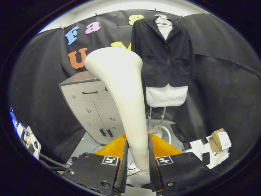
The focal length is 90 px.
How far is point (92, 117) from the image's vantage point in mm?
632

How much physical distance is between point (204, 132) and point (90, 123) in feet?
4.08

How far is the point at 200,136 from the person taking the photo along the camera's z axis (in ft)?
2.39

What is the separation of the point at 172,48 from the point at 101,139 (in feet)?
3.71

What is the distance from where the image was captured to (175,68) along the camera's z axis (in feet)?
1.63

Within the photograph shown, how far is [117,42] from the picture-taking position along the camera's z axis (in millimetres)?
780

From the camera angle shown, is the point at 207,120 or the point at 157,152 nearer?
the point at 157,152

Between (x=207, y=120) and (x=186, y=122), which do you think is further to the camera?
(x=186, y=122)

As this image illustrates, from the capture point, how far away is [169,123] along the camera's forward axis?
135.7 centimetres

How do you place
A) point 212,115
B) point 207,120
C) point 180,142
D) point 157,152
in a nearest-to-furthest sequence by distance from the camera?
point 157,152
point 212,115
point 207,120
point 180,142

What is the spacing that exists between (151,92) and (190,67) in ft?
1.18

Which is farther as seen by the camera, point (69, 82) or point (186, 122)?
point (186, 122)

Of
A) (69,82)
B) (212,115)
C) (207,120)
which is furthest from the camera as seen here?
(207,120)

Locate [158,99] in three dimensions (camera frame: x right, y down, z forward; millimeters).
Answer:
(200, 10, 596)

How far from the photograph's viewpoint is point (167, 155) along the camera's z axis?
0.07 meters

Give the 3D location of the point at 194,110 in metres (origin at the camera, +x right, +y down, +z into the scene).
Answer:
(0.793, 0.177, 0.875)

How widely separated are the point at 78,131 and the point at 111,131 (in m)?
0.81

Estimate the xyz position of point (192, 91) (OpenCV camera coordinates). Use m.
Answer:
(0.730, -0.093, 0.856)

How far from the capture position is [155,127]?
1.05 m

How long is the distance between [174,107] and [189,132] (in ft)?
1.72

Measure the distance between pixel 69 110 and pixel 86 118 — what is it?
60.7 cm

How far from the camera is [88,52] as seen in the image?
2.694ft

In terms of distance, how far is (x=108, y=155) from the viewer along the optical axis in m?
0.08
